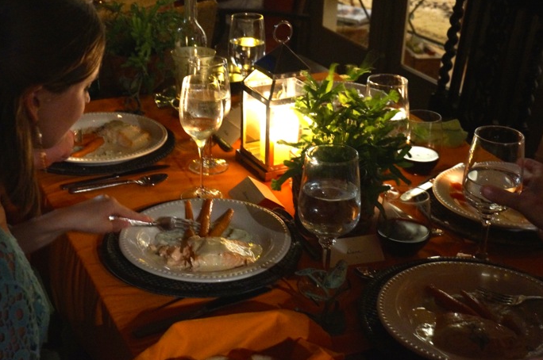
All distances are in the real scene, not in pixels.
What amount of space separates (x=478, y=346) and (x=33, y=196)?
80 centimetres

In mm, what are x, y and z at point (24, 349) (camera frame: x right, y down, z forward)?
(-388, 266, 1001)

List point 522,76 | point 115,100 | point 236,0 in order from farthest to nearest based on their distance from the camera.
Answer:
point 236,0 → point 522,76 → point 115,100

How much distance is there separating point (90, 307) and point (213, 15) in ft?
7.46

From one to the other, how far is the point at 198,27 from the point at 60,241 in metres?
1.02

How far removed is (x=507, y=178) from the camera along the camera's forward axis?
1.18 meters

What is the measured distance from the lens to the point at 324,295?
1103 millimetres

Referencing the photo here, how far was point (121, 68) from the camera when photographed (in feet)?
6.75

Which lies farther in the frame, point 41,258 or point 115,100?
point 115,100

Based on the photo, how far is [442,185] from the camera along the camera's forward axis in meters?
1.47

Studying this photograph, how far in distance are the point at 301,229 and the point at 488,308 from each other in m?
0.40

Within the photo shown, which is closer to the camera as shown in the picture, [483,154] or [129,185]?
[483,154]

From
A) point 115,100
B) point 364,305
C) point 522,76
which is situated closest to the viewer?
point 364,305

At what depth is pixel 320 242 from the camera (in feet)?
3.67

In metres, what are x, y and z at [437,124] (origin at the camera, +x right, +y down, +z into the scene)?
(0.45, -0.15, 1.73)

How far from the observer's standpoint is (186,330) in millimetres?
928

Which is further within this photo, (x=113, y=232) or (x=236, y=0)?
(x=236, y=0)

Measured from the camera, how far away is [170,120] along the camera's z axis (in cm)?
193

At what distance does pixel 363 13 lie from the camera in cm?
447

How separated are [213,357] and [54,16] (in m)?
0.59

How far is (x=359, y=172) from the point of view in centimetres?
112

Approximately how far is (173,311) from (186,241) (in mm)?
193

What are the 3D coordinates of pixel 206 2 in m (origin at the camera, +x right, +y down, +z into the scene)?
(-0.31, -0.86, 3.09)
